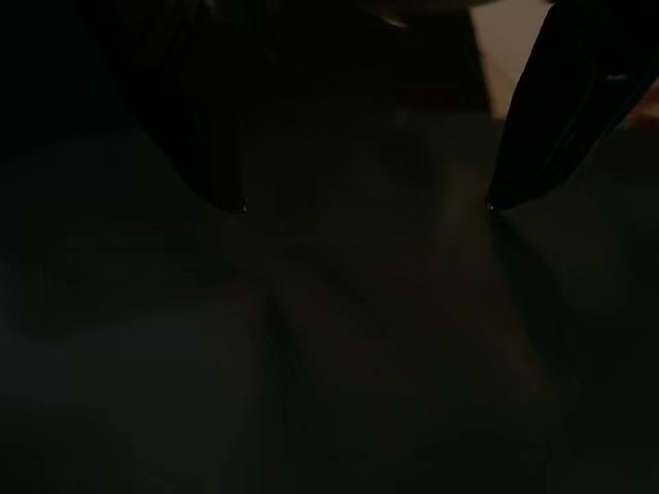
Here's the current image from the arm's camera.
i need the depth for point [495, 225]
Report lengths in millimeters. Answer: 113 millimeters.
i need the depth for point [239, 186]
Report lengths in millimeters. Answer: 107 millimeters.
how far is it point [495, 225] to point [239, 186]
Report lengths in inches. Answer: 2.8 inches.
